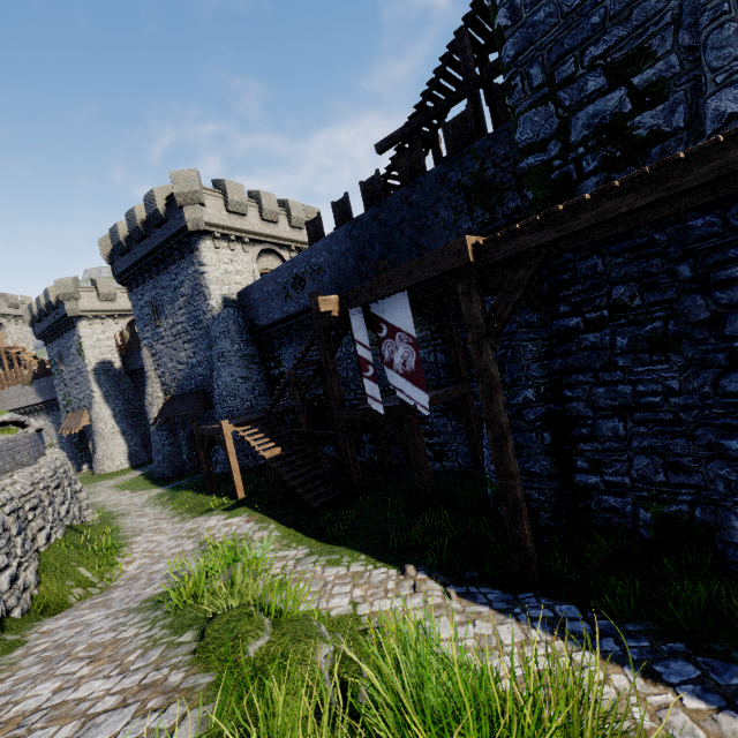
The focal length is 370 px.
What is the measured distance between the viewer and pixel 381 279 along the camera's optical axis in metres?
7.66

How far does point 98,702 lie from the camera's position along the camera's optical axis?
140 inches

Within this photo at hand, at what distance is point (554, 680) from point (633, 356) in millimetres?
5775

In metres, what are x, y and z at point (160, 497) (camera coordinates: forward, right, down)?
(19.33, -10.90, 6.73)

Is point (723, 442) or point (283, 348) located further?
point (283, 348)

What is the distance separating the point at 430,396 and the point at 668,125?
7.54 meters

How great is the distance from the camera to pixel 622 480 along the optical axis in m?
6.65

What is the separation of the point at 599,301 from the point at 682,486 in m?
3.43

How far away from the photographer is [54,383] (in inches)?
1489

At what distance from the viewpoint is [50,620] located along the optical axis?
296 inches

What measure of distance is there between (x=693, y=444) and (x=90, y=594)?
13.6 meters

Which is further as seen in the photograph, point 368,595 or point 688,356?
point 368,595

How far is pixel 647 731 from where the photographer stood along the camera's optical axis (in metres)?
3.80

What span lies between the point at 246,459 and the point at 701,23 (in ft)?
70.1

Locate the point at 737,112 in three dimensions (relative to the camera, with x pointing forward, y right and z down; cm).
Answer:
(547, 546, -380)

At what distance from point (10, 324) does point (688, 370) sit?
69.4 meters

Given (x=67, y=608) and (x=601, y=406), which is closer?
(x=601, y=406)

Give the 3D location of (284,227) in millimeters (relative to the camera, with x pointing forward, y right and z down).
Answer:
(25656, -5893, -9822)

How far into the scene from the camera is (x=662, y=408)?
6.25m

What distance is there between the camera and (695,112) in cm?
593

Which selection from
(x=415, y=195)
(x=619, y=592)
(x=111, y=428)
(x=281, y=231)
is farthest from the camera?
(x=111, y=428)

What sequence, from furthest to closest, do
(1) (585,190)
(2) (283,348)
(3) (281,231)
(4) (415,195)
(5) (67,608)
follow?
(3) (281,231), (2) (283,348), (4) (415,195), (5) (67,608), (1) (585,190)

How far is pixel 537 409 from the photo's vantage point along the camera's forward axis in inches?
298
